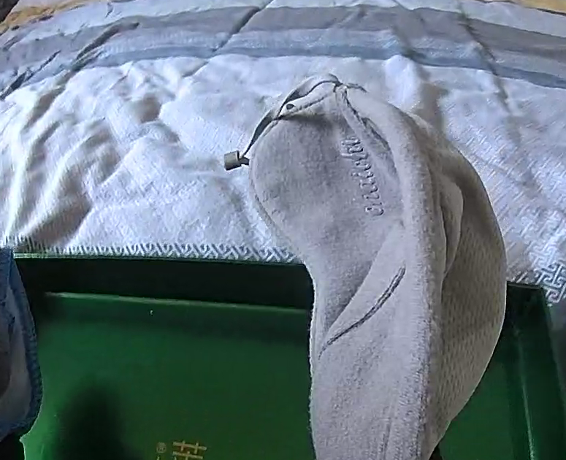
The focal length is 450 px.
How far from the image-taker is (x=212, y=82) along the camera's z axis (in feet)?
1.440

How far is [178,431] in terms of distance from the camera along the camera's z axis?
18.0cm

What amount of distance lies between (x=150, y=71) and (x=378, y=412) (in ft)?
1.614

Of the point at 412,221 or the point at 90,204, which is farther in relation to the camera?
the point at 90,204

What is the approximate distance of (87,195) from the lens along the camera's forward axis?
1.035 ft

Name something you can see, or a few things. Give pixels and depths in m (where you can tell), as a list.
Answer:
- bedspread (84, 151): 0.358 m
- light grey garment (398, 304)

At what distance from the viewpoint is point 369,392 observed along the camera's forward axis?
0.089 m

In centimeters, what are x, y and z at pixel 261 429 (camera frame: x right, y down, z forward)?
(-1.1, 8.2, 17.7)

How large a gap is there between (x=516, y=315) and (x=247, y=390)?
13.2 cm

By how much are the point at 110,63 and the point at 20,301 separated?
462 mm

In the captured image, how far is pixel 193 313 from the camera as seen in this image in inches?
8.84

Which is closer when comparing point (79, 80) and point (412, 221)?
point (412, 221)

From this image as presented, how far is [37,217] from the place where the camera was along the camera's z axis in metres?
0.298

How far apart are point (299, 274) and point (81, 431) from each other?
0.419 feet

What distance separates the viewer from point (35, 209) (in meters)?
0.305

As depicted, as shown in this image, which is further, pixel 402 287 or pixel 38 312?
pixel 38 312

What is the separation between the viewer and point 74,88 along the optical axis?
0.485 metres

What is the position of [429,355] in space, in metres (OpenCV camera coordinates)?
(0.029, 0.025, 0.085)
